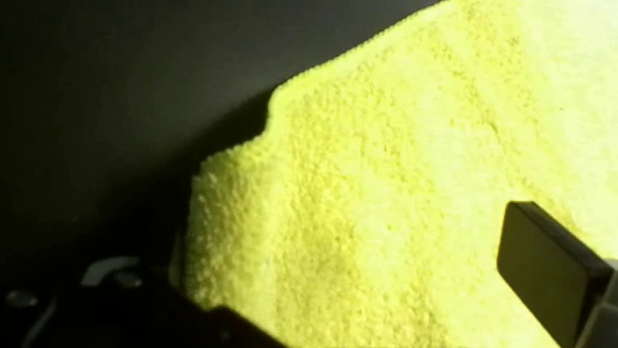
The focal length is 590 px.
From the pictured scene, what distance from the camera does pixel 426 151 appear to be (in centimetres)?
21.2

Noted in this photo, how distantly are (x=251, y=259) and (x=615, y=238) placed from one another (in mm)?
168

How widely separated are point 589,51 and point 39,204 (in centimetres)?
23.3

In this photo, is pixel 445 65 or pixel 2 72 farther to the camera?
pixel 445 65

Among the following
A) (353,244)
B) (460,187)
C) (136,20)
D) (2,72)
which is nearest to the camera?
(2,72)

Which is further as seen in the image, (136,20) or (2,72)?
(136,20)

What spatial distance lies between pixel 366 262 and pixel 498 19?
11.5 centimetres

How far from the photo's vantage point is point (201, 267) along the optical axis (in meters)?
0.159

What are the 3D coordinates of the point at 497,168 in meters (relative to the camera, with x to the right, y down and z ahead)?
(0.069, -0.002, 0.230)

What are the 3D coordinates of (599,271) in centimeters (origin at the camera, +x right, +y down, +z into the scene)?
(6.0, 2.0, 13.4)

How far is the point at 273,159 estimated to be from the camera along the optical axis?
17.7 cm

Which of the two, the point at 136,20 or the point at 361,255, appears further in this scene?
the point at 361,255

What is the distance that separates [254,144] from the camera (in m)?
0.173

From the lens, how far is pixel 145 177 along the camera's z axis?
0.159m

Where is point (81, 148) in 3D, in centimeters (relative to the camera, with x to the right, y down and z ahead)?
(-6.0, -0.7, 15.0)

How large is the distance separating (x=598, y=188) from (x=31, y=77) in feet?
0.734

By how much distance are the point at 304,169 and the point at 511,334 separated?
3.98 inches

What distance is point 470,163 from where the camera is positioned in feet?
0.732

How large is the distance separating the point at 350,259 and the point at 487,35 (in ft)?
0.356

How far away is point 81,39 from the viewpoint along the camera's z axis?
0.500 ft

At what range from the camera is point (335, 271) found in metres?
0.187

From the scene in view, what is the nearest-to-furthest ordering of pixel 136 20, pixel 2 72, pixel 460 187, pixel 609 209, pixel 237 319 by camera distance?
pixel 237 319 < pixel 2 72 < pixel 136 20 < pixel 460 187 < pixel 609 209

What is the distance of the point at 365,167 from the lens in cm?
19.7
